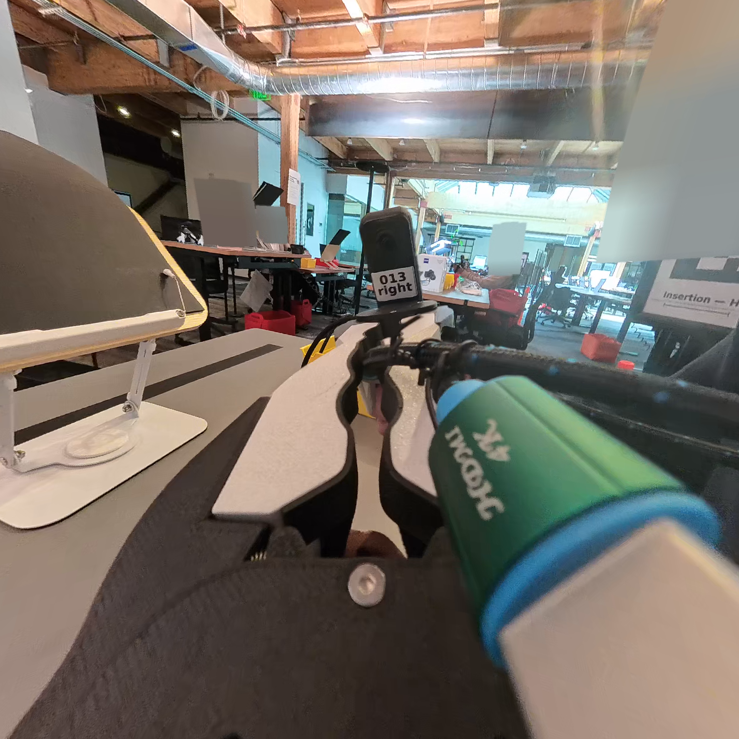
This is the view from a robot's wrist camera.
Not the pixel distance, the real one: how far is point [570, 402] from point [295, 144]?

About 5.303 m

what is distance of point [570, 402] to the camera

About 0.061 m

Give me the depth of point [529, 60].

About 2.878 m

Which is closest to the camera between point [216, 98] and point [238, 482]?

Point [238, 482]

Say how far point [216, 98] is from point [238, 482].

About 6.512 m

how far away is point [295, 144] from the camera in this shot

About 4.247 m

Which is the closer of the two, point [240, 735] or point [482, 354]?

Point [240, 735]

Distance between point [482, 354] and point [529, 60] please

About 4.255 m

